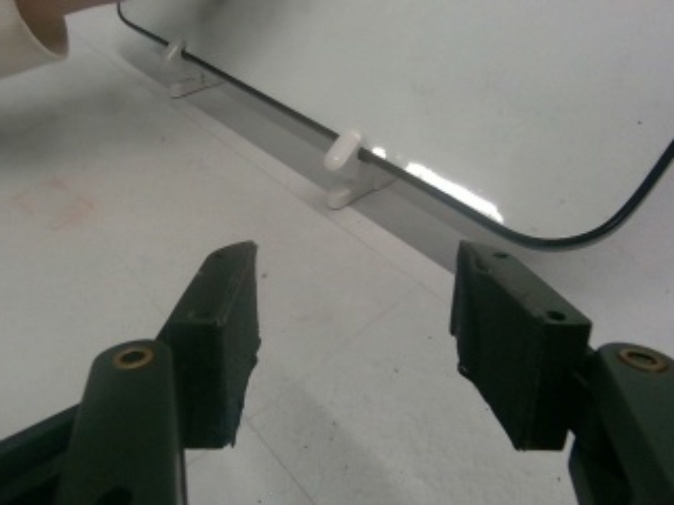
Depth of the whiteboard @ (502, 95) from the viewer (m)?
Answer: approx. 0.194 m
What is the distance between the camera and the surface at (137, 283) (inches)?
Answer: approx. 8.0 in
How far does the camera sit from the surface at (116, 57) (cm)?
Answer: approx. 36.7 cm
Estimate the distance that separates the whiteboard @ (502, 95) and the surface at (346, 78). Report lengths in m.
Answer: approx. 0.079 m
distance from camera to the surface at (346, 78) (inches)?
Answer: approx. 9.2 in
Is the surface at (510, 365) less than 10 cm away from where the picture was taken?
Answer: yes
